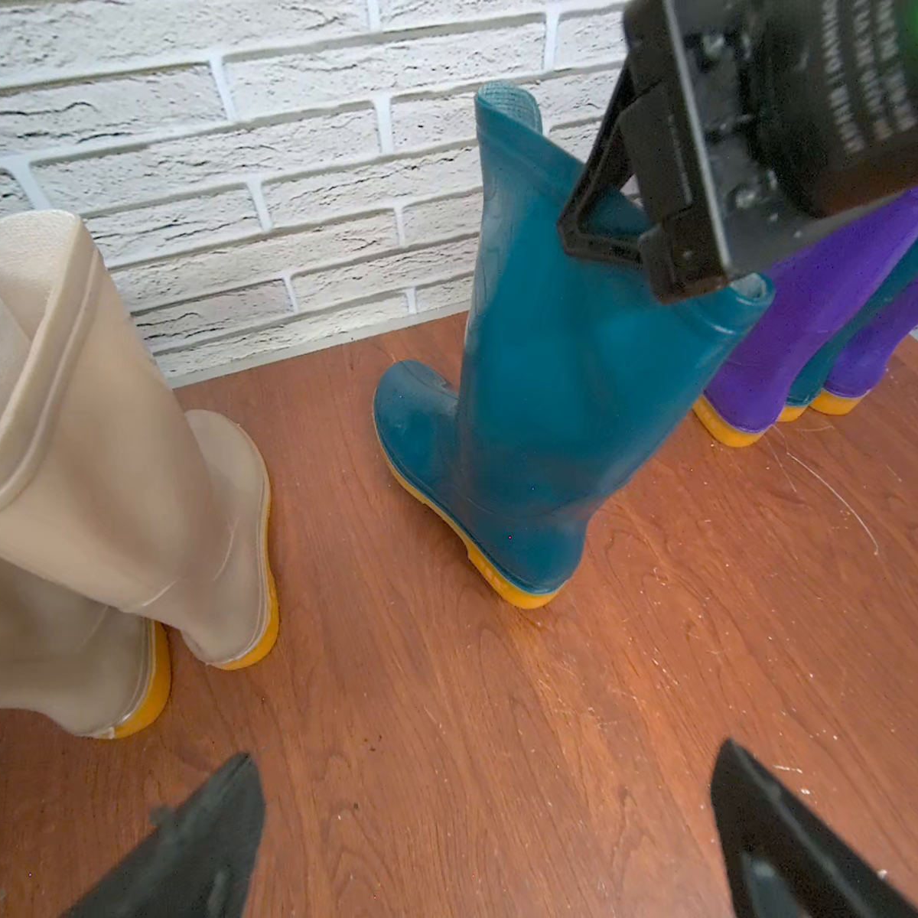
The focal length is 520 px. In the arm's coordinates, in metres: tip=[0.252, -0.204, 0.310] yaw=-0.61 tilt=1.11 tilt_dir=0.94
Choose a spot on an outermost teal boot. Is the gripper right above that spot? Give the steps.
Outermost teal boot: at (591, 365)
Going straight down, the gripper lands at: (479, 847)
Error right in the picture: about 0.050 m
Error up in the picture: about 0.163 m
Picture right, in the arm's axes = (cos(yaw), sin(yaw)) = (cos(-0.61), sin(-0.61)) = (0.820, -0.573)
Picture up, in the arm's axes = (-sin(yaw), cos(yaw)) = (0.573, 0.820)
Move = error right * picture right + error up * picture up = 0.050 * (0.820, -0.573) + 0.163 * (0.573, 0.820) = (0.134, 0.105) m
New position = tip + move = (0.252, -0.204) + (0.134, 0.105) = (0.386, -0.099) m
Distance to move = sqrt(0.134^2 + 0.105^2) = 0.170 m
Lined up (within 0.02 m)? 0.170 >= 0.02, so no
